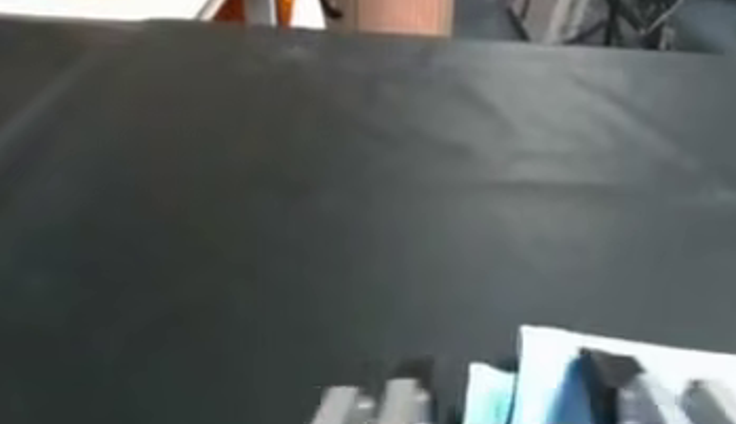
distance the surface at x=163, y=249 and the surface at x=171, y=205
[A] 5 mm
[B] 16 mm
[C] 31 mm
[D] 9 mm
C
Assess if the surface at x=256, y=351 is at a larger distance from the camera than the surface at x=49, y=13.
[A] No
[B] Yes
A
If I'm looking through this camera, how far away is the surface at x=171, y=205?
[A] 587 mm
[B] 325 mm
B
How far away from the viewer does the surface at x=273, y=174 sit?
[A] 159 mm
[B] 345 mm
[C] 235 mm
B
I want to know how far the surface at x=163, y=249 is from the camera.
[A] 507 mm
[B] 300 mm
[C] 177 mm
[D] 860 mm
B
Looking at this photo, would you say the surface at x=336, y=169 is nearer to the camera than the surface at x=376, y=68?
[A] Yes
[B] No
A
